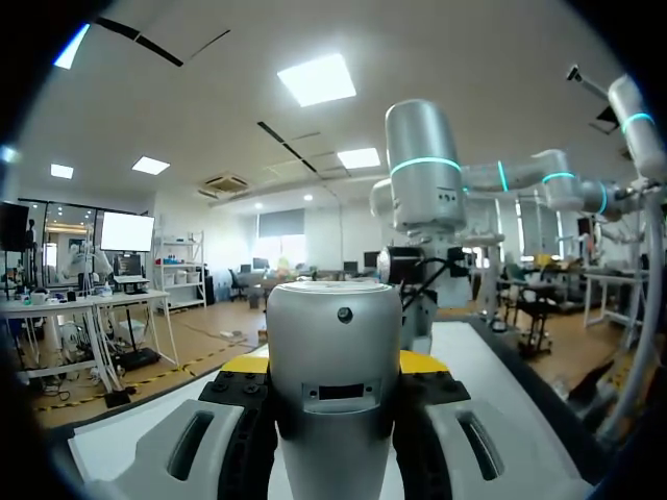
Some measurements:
Taking 0.2 m as the threshold, is the probe seen at (334, 333) beyond it from the camera? Return a boolean.
Answer:
False
Which is the far one, the spot at (334, 195) or the spot at (184, 164)?
Answer:
The spot at (334, 195).
Tell me the distance from the viewpoint to the spot at (289, 122).
Answer:
2.25 m.
Measure the straight-line distance from the spot at (231, 354) to the probe seen at (334, 333).
Answer:
2.53 m.
How far are the spot at (289, 122) and the spot at (184, 164) from each other?
Answer:
1.99 m.
is the spot at (384, 396) nearer to camera compared to the spot at (231, 354)
Return a boolean.
Answer:
True
From where this photo was taken, how far away is the spot at (399, 192)?
Answer:
0.25 m.
